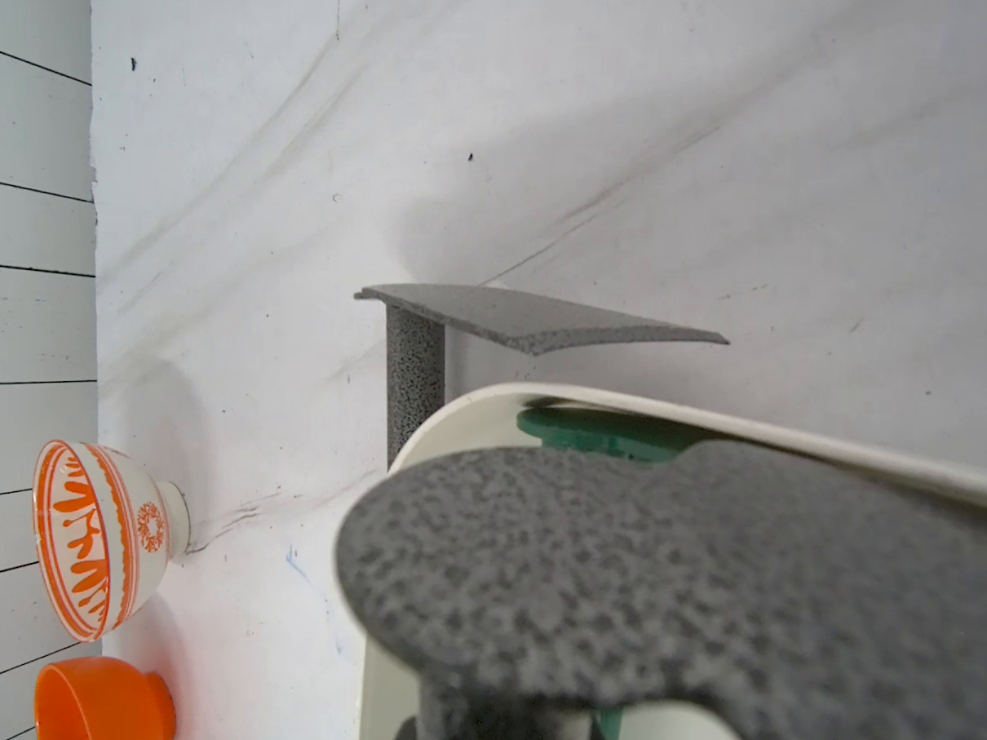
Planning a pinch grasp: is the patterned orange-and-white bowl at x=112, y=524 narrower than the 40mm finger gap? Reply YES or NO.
NO

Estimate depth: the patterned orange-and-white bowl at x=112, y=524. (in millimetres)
300mm

